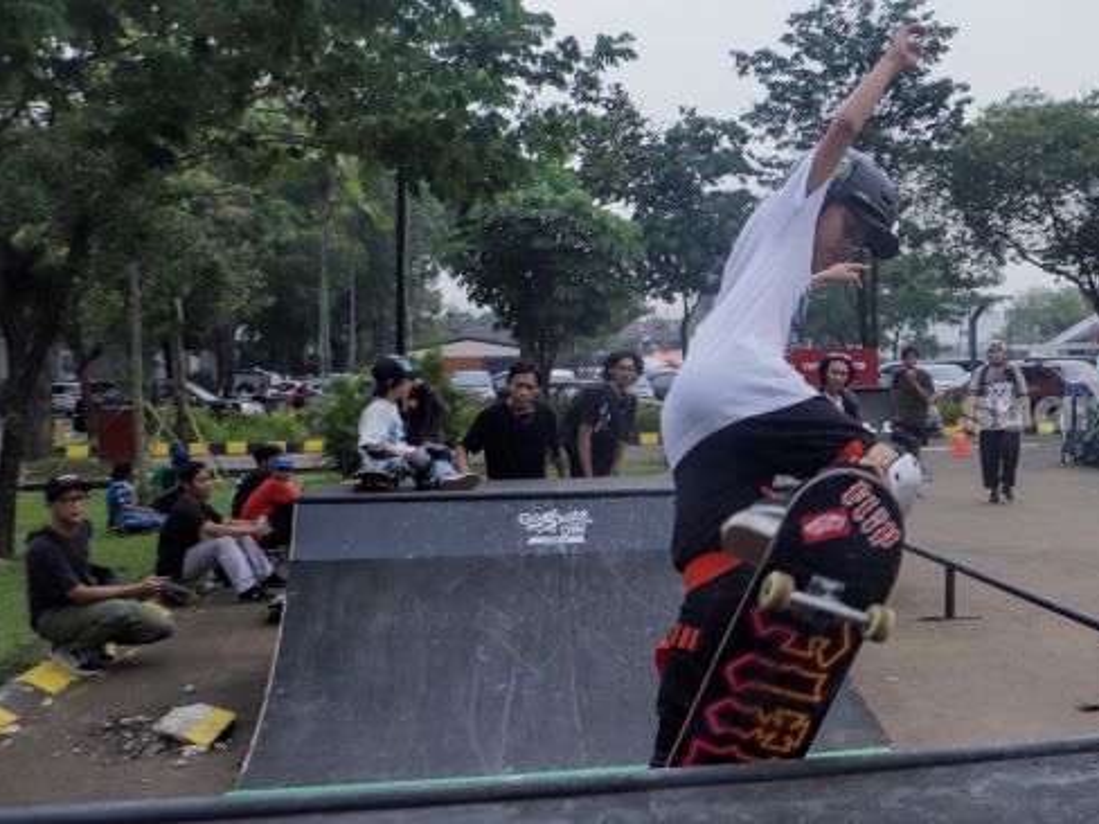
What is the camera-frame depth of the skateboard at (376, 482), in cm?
769.5
